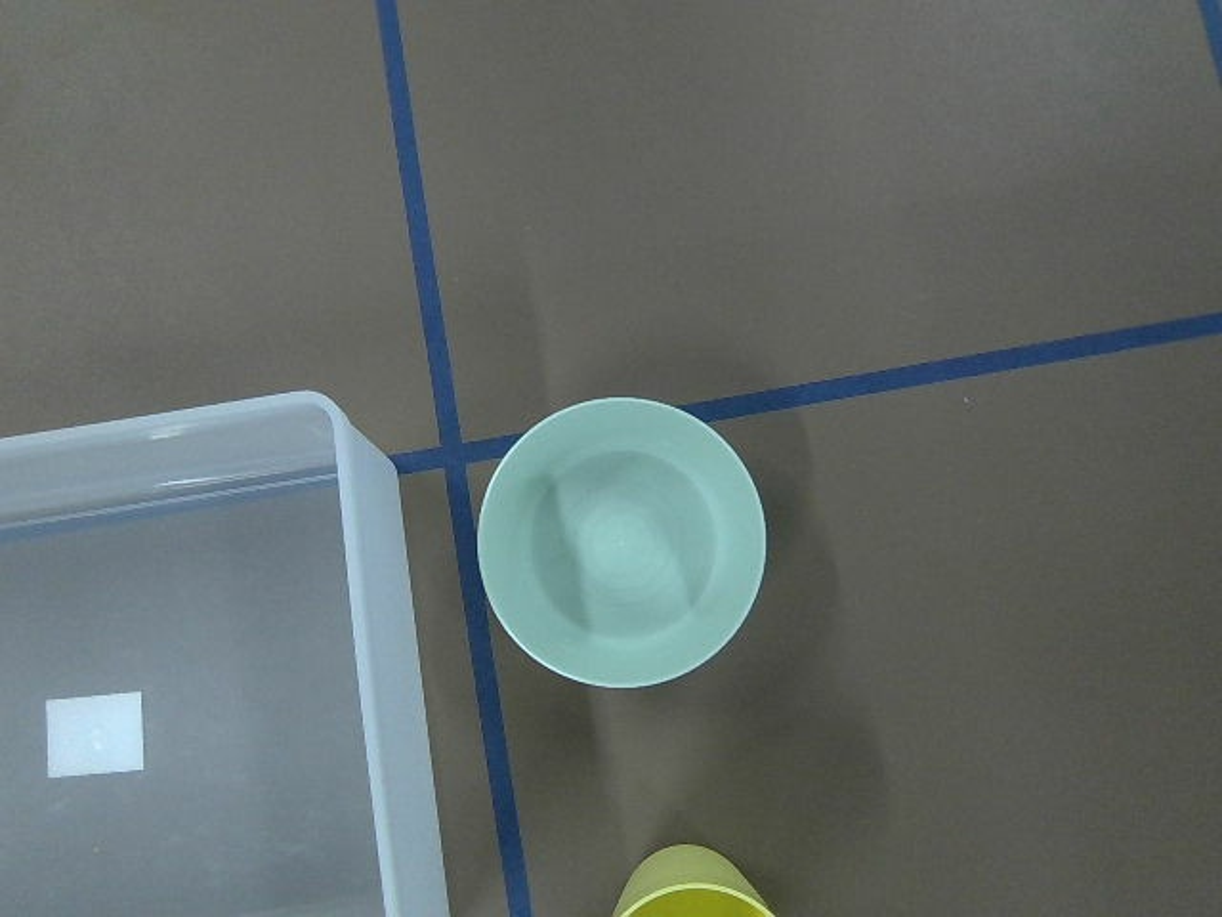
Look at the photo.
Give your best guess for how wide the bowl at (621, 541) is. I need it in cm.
Around 12.0 cm
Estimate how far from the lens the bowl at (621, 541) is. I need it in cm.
Around 40.9 cm
